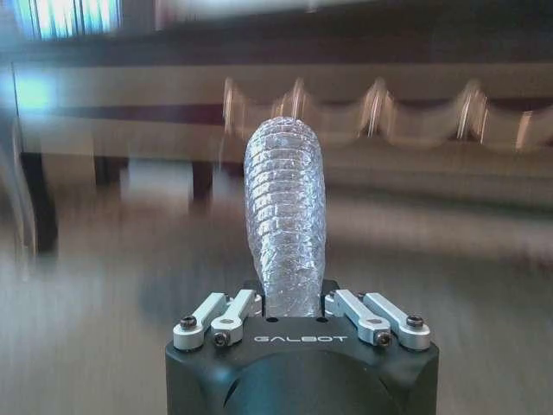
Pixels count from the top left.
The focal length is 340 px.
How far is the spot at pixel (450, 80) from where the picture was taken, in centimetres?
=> 34.7 cm
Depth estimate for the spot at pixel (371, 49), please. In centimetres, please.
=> 36.3 cm
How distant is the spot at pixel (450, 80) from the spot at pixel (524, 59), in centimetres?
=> 6.5 cm
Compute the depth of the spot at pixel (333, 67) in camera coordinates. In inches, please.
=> 15.0 in
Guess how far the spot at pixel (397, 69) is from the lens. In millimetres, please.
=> 361 mm
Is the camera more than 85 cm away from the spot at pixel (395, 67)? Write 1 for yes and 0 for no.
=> 0
